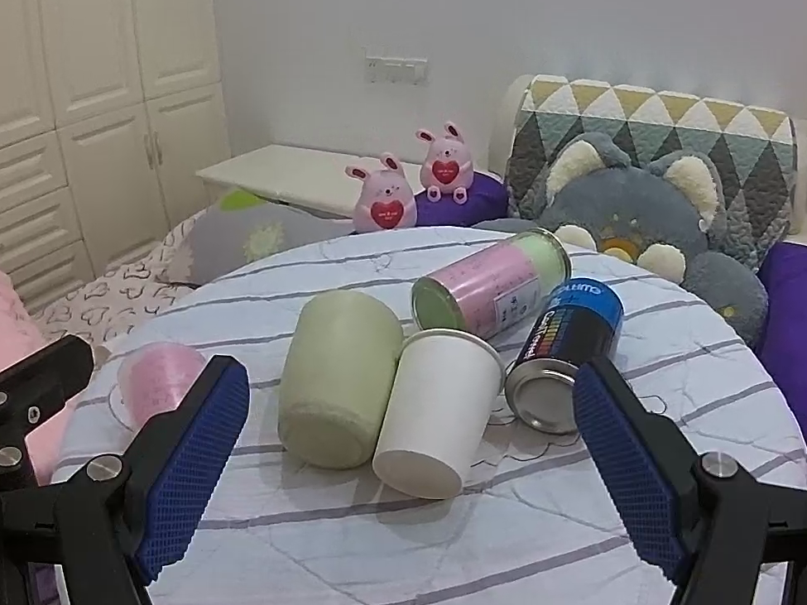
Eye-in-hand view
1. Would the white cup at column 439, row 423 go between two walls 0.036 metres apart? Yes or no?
no
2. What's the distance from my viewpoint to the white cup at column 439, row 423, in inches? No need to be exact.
10
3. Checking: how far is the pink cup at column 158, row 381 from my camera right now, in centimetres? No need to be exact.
28
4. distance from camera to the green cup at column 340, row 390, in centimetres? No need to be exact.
28
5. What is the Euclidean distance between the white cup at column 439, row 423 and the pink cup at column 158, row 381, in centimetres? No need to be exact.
18
